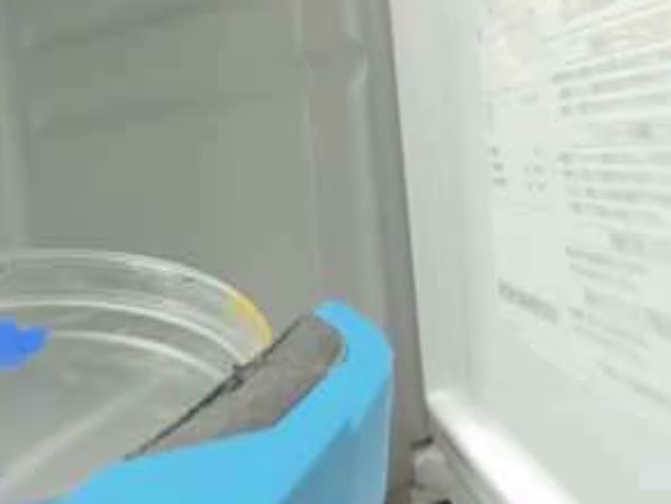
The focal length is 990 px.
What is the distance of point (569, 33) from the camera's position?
0.214m

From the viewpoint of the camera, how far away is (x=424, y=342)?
1.260 ft

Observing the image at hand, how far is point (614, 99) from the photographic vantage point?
195 mm

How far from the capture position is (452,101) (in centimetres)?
30.7

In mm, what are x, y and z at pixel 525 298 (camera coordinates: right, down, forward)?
(51, 13, 267)

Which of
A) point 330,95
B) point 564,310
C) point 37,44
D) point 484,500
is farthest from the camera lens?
point 37,44

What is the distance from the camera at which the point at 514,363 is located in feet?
0.940

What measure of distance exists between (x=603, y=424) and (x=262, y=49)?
0.257 m

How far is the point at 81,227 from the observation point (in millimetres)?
539

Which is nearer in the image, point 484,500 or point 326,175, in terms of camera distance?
point 484,500

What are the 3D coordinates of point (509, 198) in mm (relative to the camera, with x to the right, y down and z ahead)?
(47, -15, 268)

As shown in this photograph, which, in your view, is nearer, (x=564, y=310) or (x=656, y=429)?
(x=656, y=429)

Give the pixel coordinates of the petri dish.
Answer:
(92, 363)

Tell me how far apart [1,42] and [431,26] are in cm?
32.2

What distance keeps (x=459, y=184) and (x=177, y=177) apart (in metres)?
0.205

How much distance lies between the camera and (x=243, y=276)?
46.3cm

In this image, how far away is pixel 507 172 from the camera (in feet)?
0.876

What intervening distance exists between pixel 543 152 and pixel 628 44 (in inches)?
2.11
